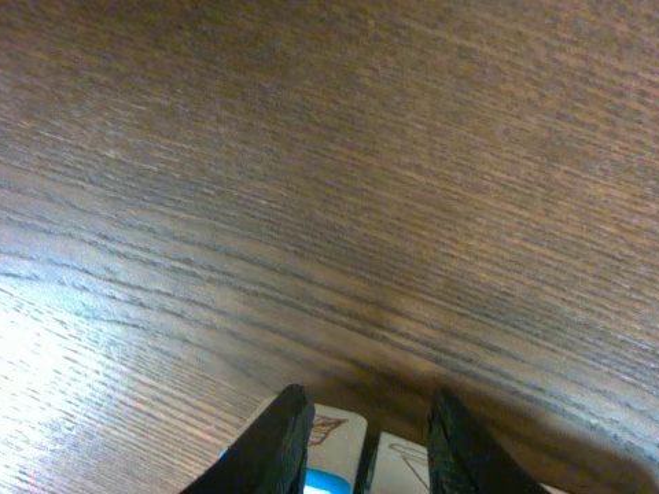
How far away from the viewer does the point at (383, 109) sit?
~11.7cm.

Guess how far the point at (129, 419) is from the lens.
~13.7cm.

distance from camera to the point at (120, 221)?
~13.3cm.

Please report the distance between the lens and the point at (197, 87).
~12.6cm.

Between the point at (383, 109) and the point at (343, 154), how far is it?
~1.6cm.

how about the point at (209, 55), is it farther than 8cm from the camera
Yes.

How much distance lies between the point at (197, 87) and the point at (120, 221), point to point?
~4.4cm.

